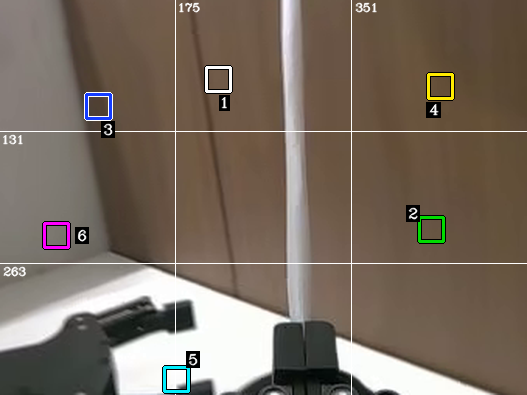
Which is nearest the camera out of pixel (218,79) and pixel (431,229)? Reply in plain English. Pixel (431,229) is nearer.
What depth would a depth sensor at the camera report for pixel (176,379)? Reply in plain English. Roughly 53.6 cm from the viewpoint.
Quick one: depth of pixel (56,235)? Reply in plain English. About 98.5 cm from the camera.
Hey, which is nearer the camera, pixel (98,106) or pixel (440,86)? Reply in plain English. The closer one is pixel (440,86).
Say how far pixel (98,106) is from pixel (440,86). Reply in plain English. Straight line: 51.7 cm.
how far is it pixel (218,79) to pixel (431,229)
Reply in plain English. Around 25.7 cm, point to point.
